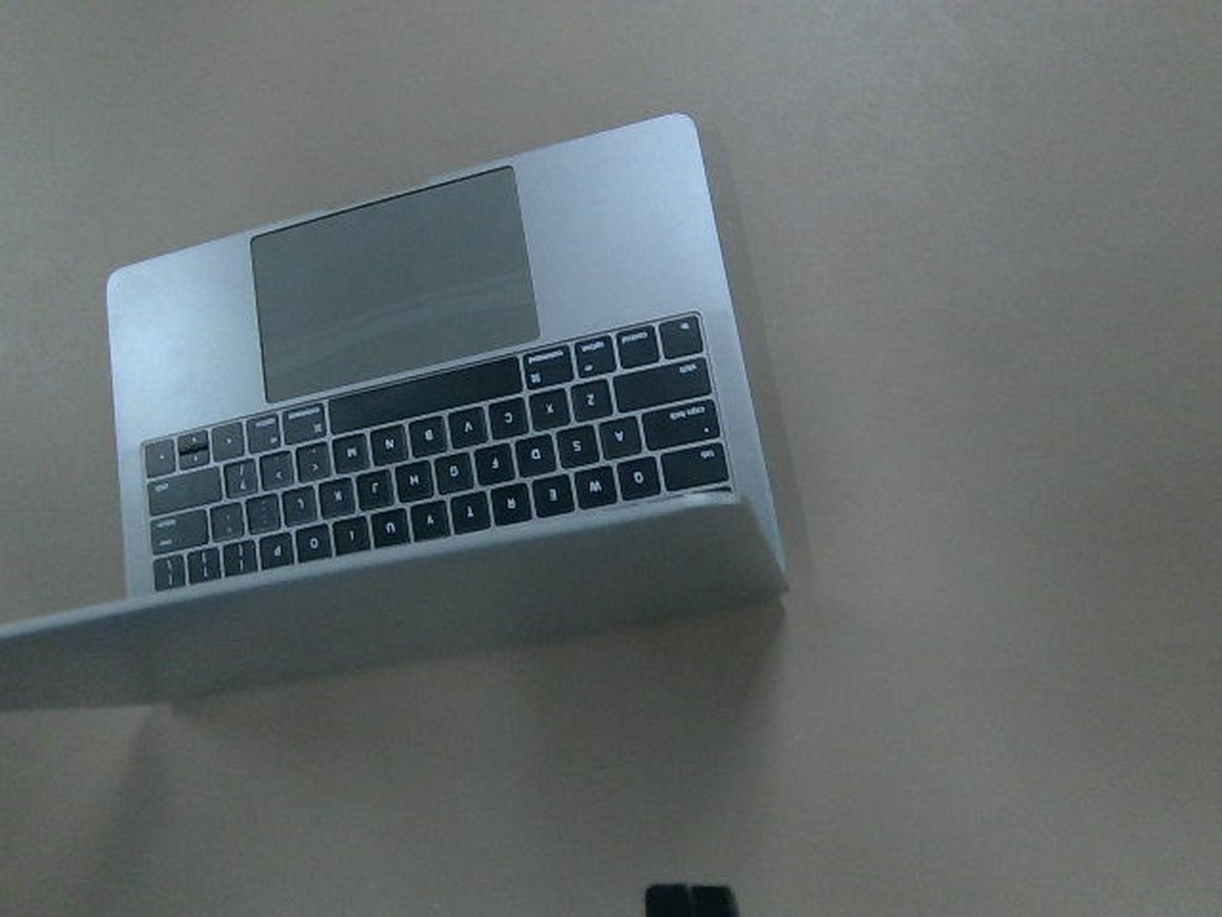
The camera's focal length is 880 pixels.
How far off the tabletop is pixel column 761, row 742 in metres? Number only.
0.000
